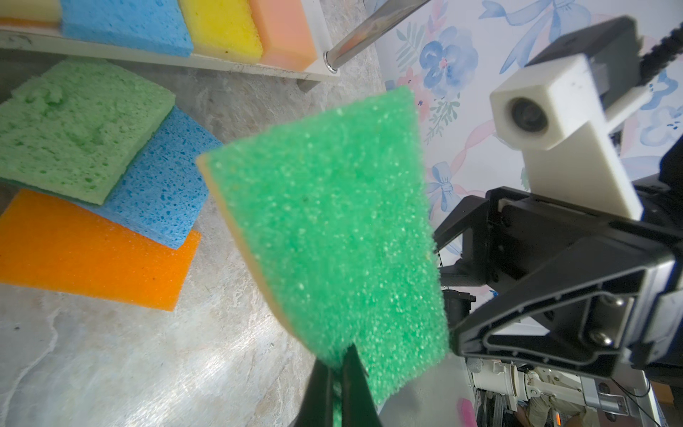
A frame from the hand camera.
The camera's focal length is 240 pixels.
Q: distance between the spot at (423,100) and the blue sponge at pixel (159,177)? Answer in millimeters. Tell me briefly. Best guess: 685 mm.
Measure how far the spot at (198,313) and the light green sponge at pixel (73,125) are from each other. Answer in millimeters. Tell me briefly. Just about 175 mm.
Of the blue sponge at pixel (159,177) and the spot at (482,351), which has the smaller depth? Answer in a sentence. The spot at (482,351) is nearer.
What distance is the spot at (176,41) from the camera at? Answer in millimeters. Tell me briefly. Roughly 190 mm from the viewpoint.
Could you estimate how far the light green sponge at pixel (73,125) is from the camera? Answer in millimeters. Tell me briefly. Somewhere near 168 mm.
